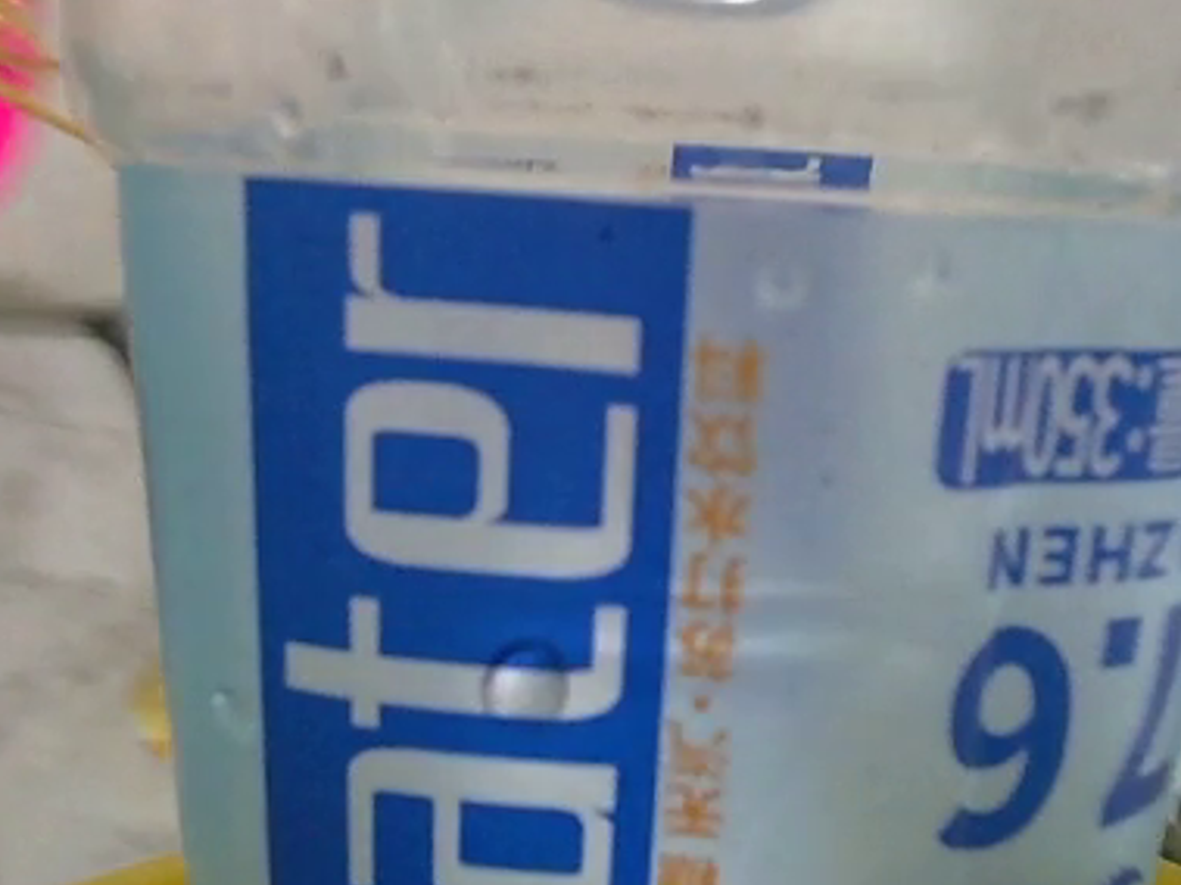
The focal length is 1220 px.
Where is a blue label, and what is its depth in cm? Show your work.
Pixel: (462, 356)
Endpoints: (266, 721), (659, 721)
Apparent span = 659 - 266 = 393 px
Physical span ≈ 1.8 cm
Depth = focal length · physical span / apparent span = 1220 · 1.8 / 393 = 5.6 cm
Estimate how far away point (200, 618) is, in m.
0.06
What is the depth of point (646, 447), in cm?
5.2
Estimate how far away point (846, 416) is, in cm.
5.2
